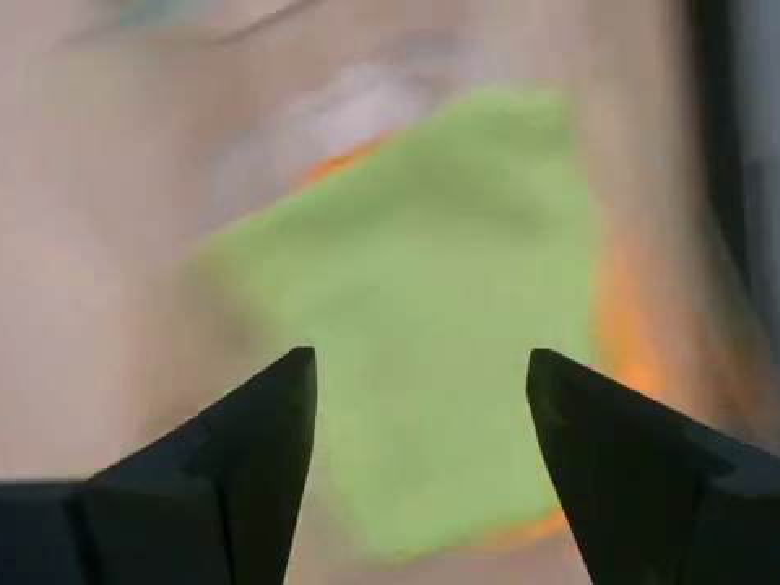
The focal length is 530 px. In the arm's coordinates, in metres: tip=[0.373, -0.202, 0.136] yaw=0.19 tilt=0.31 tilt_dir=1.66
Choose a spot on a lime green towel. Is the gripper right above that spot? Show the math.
Lime green towel: pixel (415, 267)
Where the gripper would land: (394, 316)
Gap right in the image ≈ 0.008 m
Gap up in the image ≈ 0.023 m
Image right, in the arm's axes = (cos(yaw), sin(yaw)) = (cos(0.19), sin(0.19)) = (0.982, 0.189)
Image up, in the arm's axes = (-sin(yaw), cos(yaw)) = (-0.189, 0.982)
Move = gap right * image right + gap up * image up = 0.008 * (0.982, 0.189) + 0.023 * (-0.189, 0.982) = (0.004, 0.024) m
New position = tip + move = (0.373, -0.202) + (0.004, 0.024) = (0.377, -0.178) m
Length of the move = sqrt(0.004^2 + 0.024^2) = 0.024 m
Lined up (within 0.02 m)? 0.024 >= 0.02, so no
